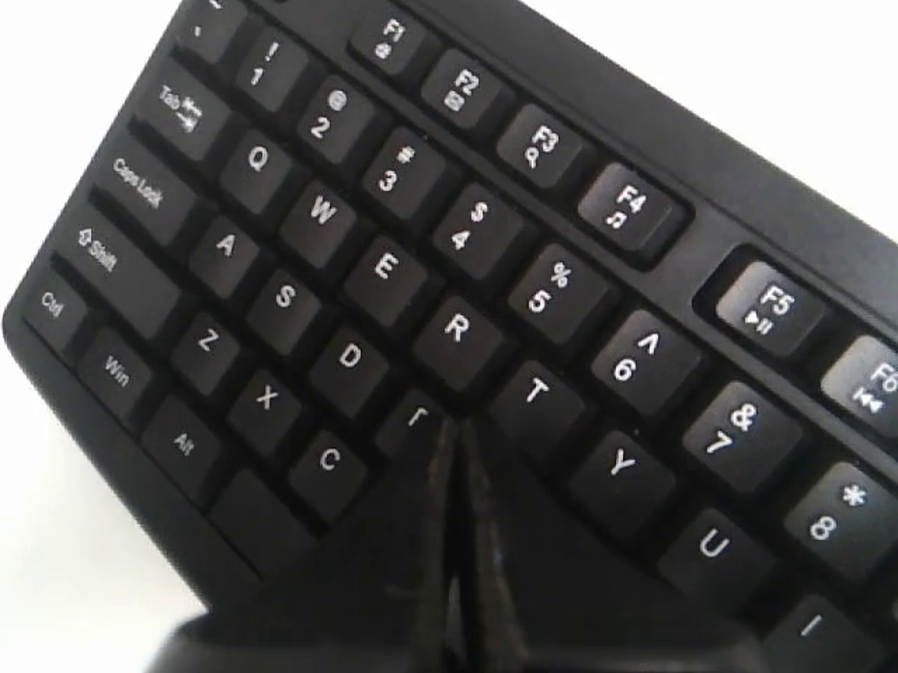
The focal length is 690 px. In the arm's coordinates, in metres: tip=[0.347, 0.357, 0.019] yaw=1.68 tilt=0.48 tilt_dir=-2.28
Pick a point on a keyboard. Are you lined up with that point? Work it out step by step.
Keyboard: pixel (357, 220)
Going straight down, the gripper lands at: (474, 486)
Error right in the picture ≈ -0.027 m
Error up in the picture ≈ 0.051 m
Picture right, in the arm's axes = (cos(yaw), sin(yaw)) = (cos(1.68), sin(1.68)) = (-0.109, 0.994)
Picture up, in the arm's axes = (-sin(yaw), cos(yaw)) = (-0.994, -0.109)
Move = error right * picture right + error up * picture up = -0.027 * (-0.109, 0.994) + 0.051 * (-0.994, -0.109) = (-0.048, -0.032) m
Target = tip + move = (0.347, 0.357) + (-0.048, -0.032) = (0.299, 0.325) m
Distance to move = sqrt((-0.048)^2 + (-0.032)^2) = 0.058 m
Lined up (within 0.02 m)? 0.058 >= 0.02, so no
